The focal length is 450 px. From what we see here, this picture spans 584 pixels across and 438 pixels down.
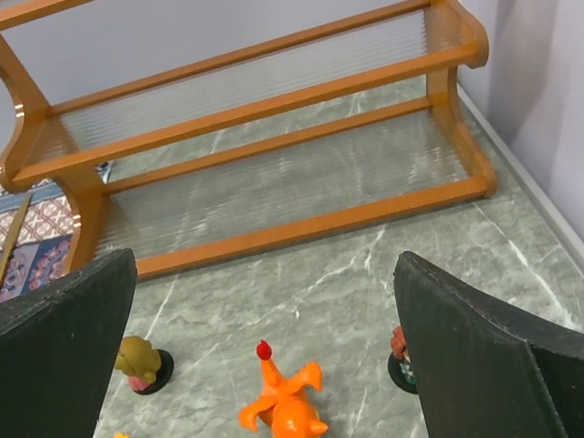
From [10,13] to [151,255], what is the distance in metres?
0.29

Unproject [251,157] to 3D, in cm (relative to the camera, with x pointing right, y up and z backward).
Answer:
(-5.7, 8.7, -63.6)

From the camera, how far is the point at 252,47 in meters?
0.52

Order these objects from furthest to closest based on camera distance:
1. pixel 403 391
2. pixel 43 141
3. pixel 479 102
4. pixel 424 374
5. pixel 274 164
pixel 479 102 → pixel 274 164 → pixel 43 141 → pixel 403 391 → pixel 424 374

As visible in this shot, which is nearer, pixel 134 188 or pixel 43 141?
pixel 43 141

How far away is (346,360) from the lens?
411 millimetres

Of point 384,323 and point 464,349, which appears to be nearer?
point 464,349

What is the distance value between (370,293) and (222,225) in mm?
207

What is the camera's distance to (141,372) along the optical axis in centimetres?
41.1

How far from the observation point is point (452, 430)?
10.1cm

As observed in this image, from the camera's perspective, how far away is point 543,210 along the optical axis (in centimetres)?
47.3

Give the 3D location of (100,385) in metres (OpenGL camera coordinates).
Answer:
(-0.052, -0.045, -0.122)

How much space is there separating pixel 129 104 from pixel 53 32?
0.870ft

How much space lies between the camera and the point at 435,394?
0.362ft

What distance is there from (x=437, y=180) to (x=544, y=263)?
147mm

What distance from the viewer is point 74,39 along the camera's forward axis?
26.51 inches

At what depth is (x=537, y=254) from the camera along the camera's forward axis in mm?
438

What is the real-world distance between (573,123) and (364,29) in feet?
0.77

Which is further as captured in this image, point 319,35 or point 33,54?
point 33,54

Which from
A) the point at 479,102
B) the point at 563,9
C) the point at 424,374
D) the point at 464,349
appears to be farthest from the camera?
the point at 479,102

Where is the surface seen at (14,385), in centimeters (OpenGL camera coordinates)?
(-5.2, -3.1, -8.3)

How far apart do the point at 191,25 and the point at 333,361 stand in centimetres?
54.1

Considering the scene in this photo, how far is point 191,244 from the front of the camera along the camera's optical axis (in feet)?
1.80
